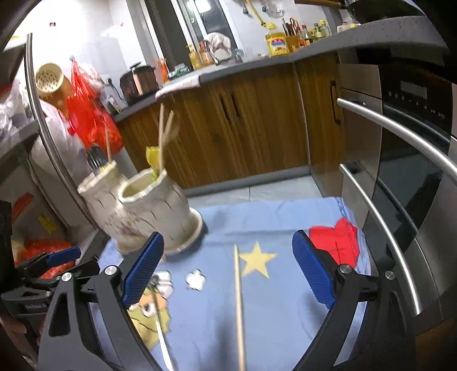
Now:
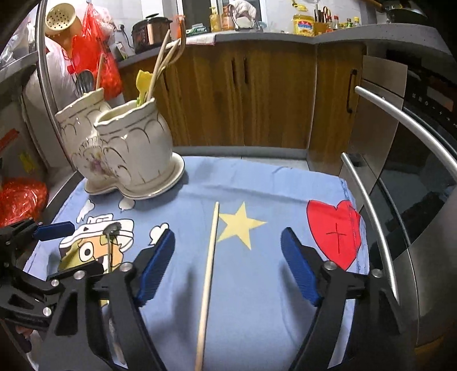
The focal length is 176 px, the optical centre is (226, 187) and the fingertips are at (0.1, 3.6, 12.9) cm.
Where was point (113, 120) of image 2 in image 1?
[138, 198]
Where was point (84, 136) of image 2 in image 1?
[111, 208]
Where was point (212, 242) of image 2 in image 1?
[237, 278]
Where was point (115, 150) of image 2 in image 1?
[144, 219]
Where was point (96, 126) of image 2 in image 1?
[123, 202]
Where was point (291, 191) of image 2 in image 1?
[295, 222]
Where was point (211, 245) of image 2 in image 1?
[237, 280]
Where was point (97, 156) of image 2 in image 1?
[127, 224]
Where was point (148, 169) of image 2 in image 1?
[174, 230]
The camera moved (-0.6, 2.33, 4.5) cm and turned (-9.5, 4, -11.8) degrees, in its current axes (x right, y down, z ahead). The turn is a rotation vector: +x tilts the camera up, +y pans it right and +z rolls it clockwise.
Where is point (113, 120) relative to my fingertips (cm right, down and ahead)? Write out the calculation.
In image 1: (138, 198)
Lens distortion: too large to triangulate
Depth by eye: about 13.8 cm
Right of the camera: about -11.0 cm
Down from the camera: about -6.6 cm
Offset = (right, down, depth) - fingertips = (-11.0, -6.6, 13.8) - (0.1, 3.6, 12.9) = (-11.1, -10.2, 0.9) cm
Is that point where the fingertips would close? no
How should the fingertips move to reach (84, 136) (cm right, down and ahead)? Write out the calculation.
In image 1: (111, 208)
Lens distortion: too large to triangulate
Depth by eye: about 15.9 cm
Right of the camera: about -17.6 cm
Down from the camera: about -6.4 cm
Offset = (right, down, depth) - fingertips = (-17.6, -6.4, 15.9) - (0.1, 3.6, 12.9) = (-17.7, -10.0, 3.0) cm
Is that point where the fingertips would close? no
